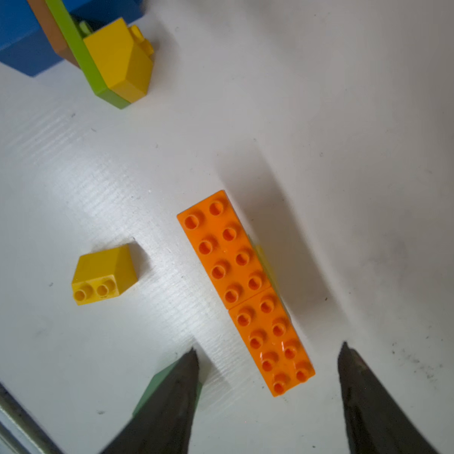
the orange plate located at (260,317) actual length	6.4cm
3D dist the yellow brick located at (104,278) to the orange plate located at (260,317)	11.6cm
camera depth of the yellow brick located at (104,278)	18.2cm
